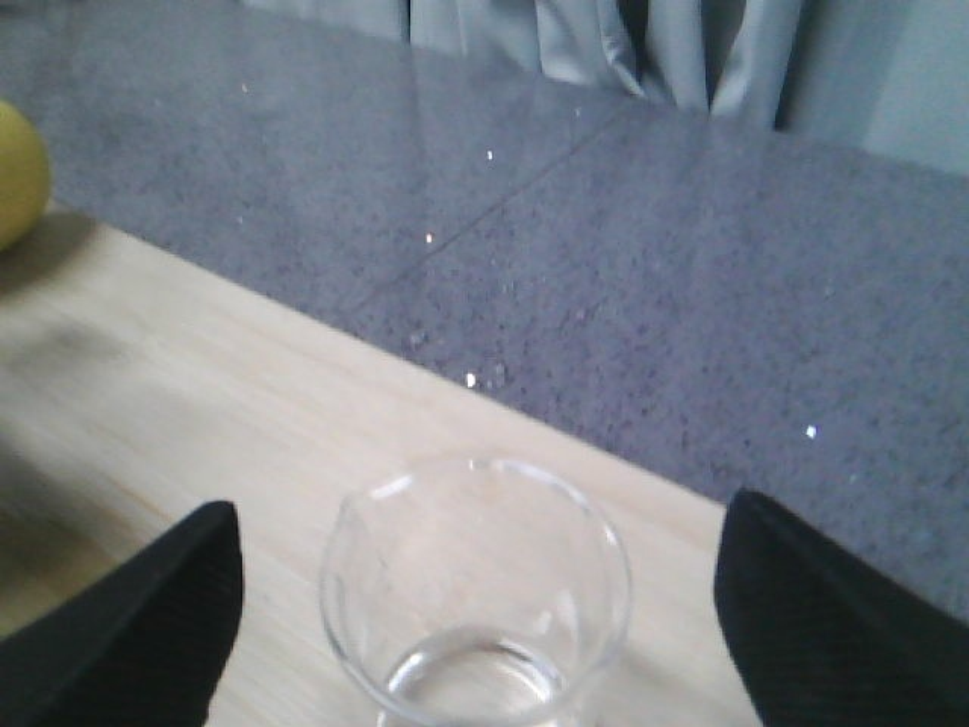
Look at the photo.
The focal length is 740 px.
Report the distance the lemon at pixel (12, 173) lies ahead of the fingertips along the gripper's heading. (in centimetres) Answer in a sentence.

The lemon at pixel (12, 173) lies ahead of the gripper tips, along the gripper axis, by 17.9 cm.

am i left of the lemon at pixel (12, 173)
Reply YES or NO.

NO

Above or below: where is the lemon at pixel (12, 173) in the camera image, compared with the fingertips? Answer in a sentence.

In the camera image, the lemon at pixel (12, 173) is above the fingertips.

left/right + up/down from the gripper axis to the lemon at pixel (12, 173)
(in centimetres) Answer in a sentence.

To line the gripper up with the lemon at pixel (12, 173) in its own frame, it should move 17.1 cm left and 3.5 cm up.

